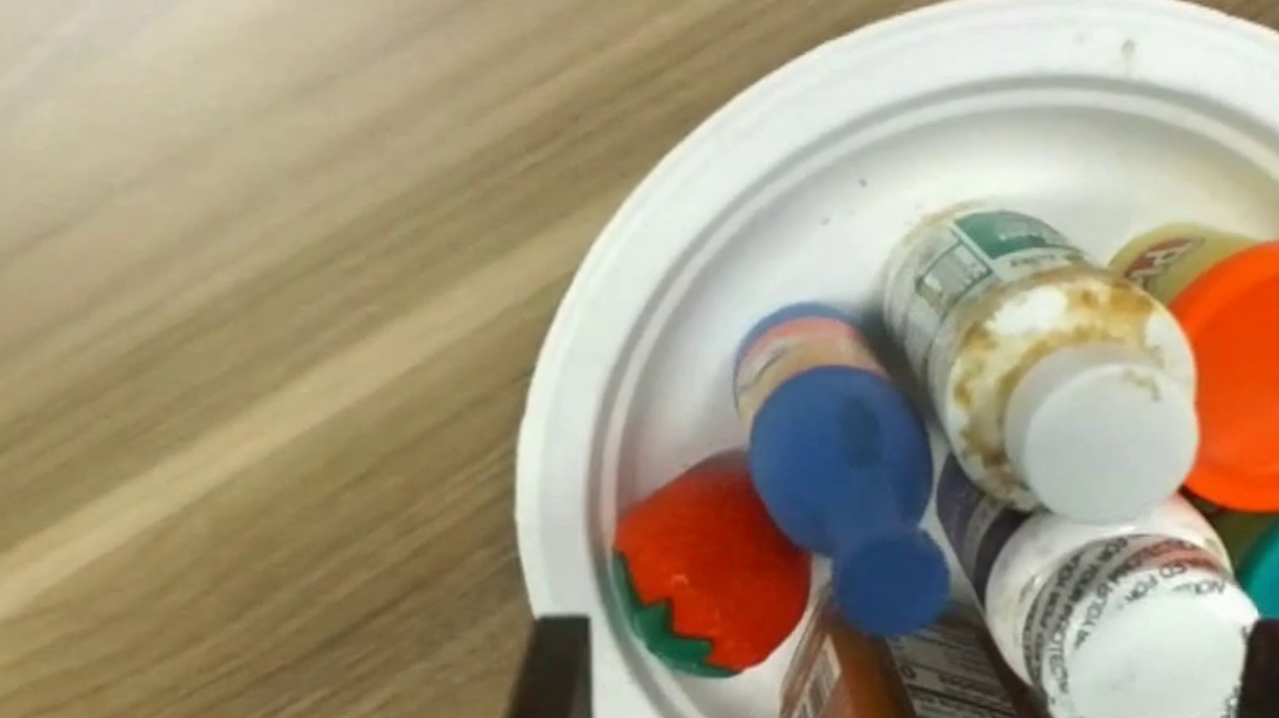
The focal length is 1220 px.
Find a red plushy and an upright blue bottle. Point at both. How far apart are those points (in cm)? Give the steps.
Red plushy: pixel (719, 567), depth ≈ 24.9 cm
Upright blue bottle: pixel (835, 451), depth ≈ 21.4 cm
Difference in the image plane ≈ 3.0 cm
Depth difference = 24.9 - 21.4 = 3.5 cm
Total distance = sqrt(difference in the image plane^2 + depth difference^2) = sqrt(3.0^2 + 3.5^2) = 4.6 cm
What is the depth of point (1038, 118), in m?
0.245
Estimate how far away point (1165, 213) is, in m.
0.263
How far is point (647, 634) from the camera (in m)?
0.258
